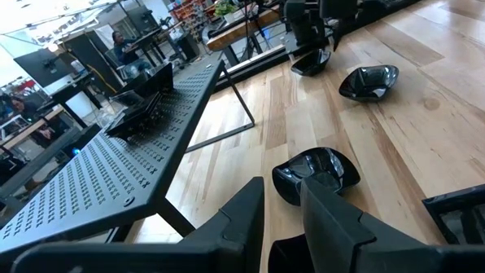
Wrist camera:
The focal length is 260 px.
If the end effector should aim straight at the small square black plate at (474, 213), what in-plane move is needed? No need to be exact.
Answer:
right: 16 centimetres, down: 7 centimetres
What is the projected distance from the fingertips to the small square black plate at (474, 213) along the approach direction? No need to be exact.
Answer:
8 centimetres
